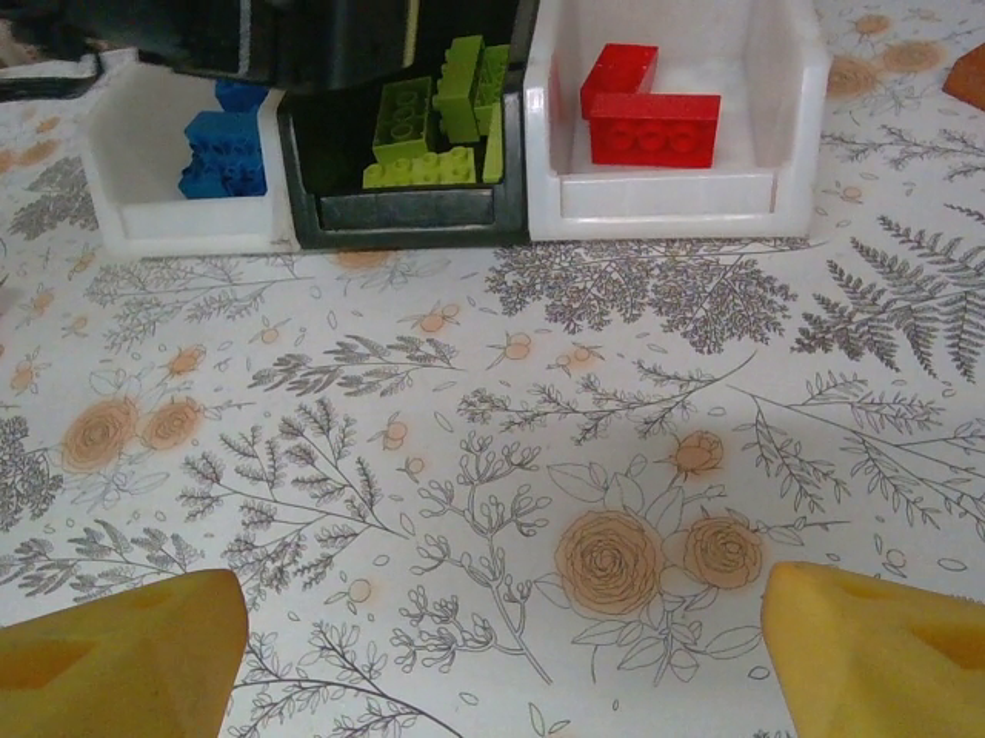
**If the next step is backing off from the lime green lego located at 405,126, which way, left or right in the camera image, should the gripper head?
1. left 2. right**
2.

**Suppose the arm on whichever side of the frame is closer handles the white bin located at 754,53. Is that the left-side arm?
1. no 2. yes**
1.

**For someone looking through this camera's viewfinder, is the white bin located at 754,53 on their left or right?
1. right 2. left**
1.

